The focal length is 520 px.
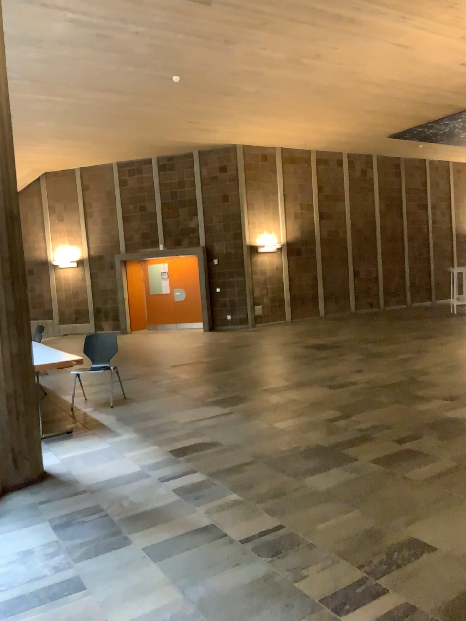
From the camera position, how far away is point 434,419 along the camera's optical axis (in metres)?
4.68

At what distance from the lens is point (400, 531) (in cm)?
280

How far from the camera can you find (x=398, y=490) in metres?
3.30

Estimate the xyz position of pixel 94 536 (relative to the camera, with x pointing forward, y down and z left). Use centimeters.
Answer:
(295, 129, 79)

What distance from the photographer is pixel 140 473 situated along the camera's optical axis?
3.85 m

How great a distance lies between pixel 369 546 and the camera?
2670mm

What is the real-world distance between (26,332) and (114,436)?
4.64ft

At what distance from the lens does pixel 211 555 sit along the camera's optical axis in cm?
268

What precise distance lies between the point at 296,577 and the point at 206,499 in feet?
3.31

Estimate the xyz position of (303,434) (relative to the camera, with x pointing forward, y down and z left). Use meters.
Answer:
(4.48, 1.08, -0.60)

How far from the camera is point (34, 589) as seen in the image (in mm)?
2498

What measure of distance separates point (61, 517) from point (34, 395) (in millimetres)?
980

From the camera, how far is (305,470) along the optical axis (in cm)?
370

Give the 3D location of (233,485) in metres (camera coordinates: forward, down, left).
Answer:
(3.54, 1.20, 0.01)

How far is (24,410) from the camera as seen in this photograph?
12.3 ft
